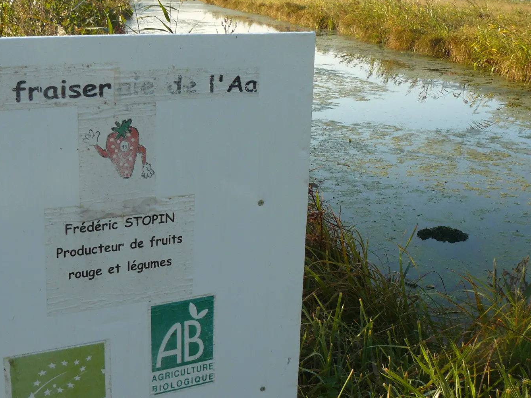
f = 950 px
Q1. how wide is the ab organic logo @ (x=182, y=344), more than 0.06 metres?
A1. yep

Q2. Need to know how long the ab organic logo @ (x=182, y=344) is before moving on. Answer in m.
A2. 0.14 metres

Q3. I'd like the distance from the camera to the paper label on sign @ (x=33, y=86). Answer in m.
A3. 1.29 metres

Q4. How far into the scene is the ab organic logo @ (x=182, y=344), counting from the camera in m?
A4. 1.46 metres

